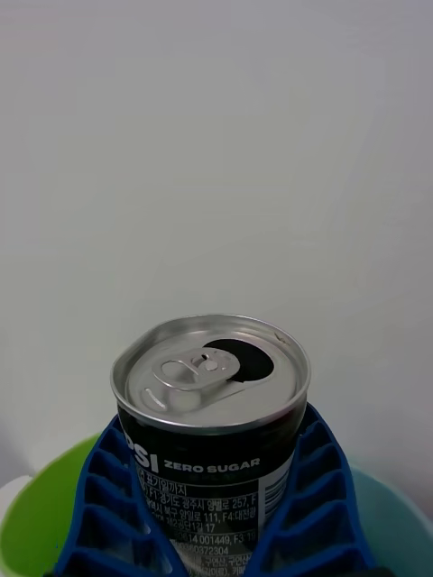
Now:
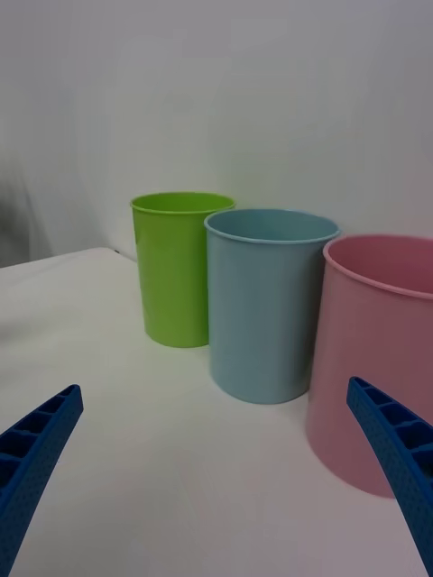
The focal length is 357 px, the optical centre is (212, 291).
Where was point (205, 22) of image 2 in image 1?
[62, 193]
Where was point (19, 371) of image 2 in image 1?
out of view
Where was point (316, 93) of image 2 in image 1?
[273, 270]
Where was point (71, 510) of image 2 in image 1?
out of view
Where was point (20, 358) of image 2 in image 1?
out of view
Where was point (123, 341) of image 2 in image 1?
out of view
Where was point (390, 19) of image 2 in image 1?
[376, 144]
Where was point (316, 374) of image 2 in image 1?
out of view
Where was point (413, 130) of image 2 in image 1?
out of view
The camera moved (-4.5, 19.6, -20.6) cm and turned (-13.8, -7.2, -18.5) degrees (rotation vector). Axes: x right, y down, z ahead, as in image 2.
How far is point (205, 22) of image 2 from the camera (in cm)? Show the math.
Match in image 1: (62, 193)
Lens distortion: too large to triangulate
Estimated depth ≈ 53.6 cm
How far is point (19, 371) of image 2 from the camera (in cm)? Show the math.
Match in image 1: out of view, so can't triangulate
Estimated depth ≈ 51.7 cm
